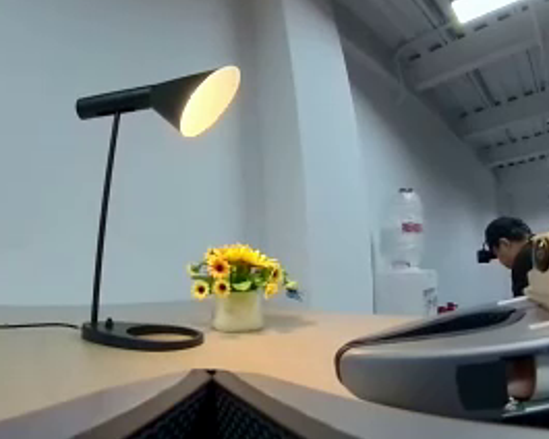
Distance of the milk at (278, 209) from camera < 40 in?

no milk in view

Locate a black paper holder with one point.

not in this picture

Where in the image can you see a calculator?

no calculator in view

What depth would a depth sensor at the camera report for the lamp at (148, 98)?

20.5 in

